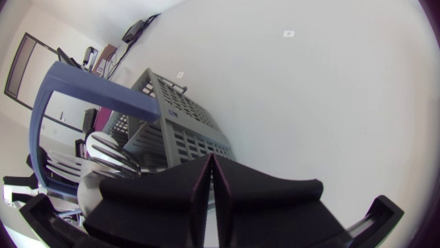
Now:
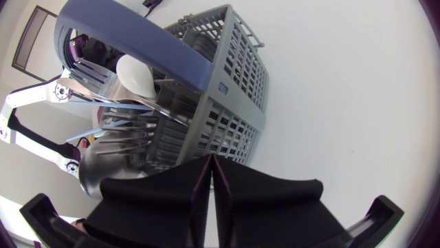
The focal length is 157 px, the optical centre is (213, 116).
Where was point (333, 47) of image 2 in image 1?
[288, 127]
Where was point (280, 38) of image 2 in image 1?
[228, 114]
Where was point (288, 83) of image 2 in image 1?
hidden
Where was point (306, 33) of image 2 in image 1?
[258, 106]
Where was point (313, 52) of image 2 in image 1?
[262, 135]
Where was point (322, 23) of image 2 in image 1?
[280, 88]
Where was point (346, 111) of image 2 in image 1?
hidden
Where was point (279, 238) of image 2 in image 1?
on the gripper
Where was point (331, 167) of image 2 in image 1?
out of view
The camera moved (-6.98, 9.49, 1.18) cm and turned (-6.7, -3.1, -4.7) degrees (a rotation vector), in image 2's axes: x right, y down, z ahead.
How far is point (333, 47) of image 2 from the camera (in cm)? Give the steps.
Match in image 1: (288, 127)
Lens distortion: too large to triangulate
Depth by eye ≈ 15.3 cm
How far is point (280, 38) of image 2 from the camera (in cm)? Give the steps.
Match in image 1: (228, 114)
Lens distortion: too large to triangulate
Depth by eye ≈ 20.9 cm
